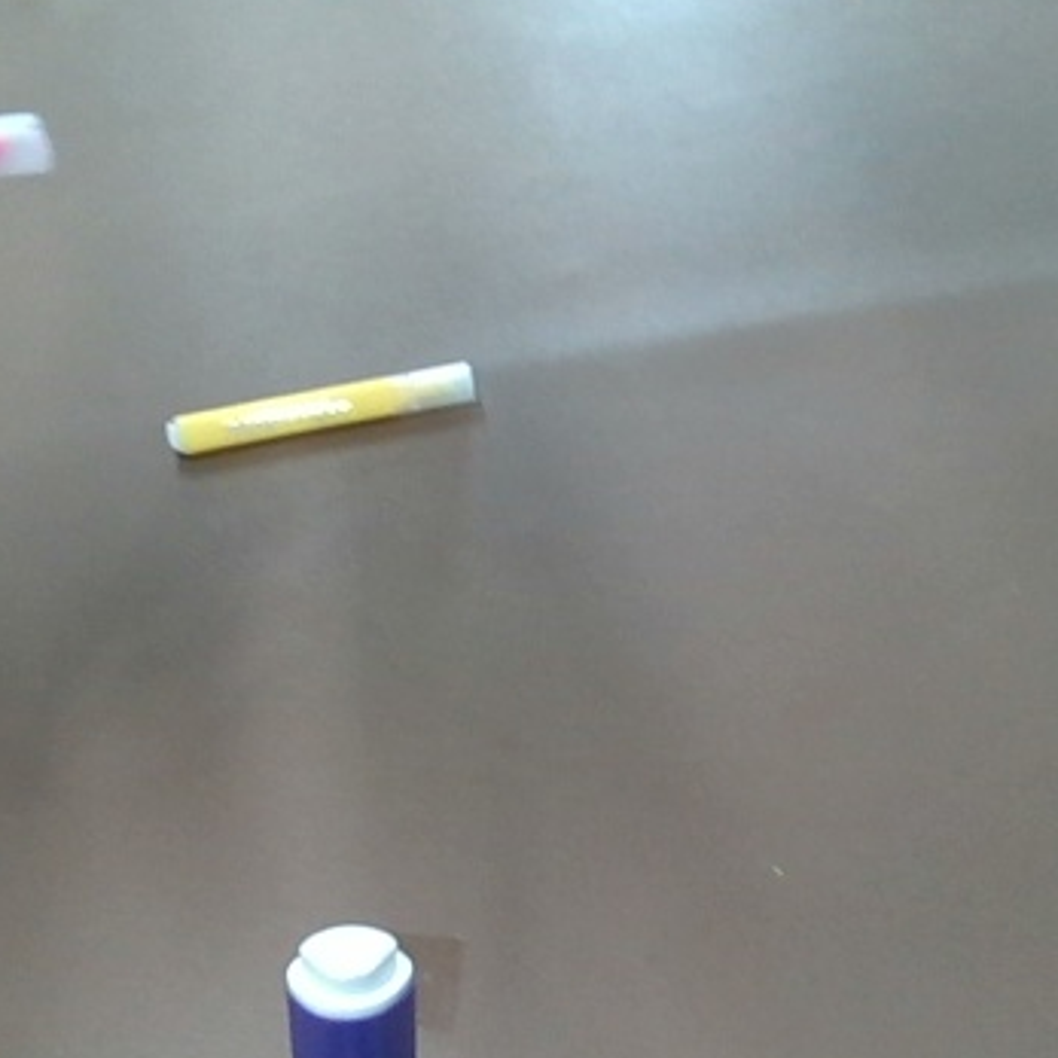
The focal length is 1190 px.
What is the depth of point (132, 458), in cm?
52.2
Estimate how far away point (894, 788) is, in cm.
38.1
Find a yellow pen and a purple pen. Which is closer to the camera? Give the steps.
Yellow pen: pixel (358, 400), depth ≈ 50.9 cm
Purple pen: pixel (352, 980), depth ≈ 14.0 cm
Compare the depths: 14.0 < 50.9
Closer to the camera: purple pen
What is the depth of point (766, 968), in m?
0.352
